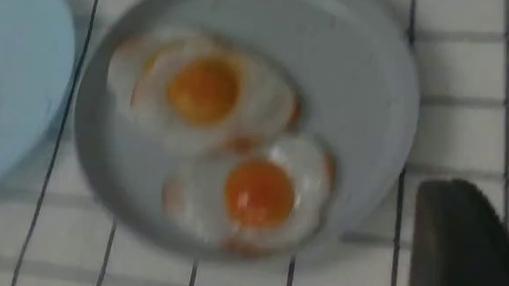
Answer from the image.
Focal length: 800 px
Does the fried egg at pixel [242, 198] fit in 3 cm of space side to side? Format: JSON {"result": false}
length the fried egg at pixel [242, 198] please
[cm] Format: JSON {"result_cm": 8.5}
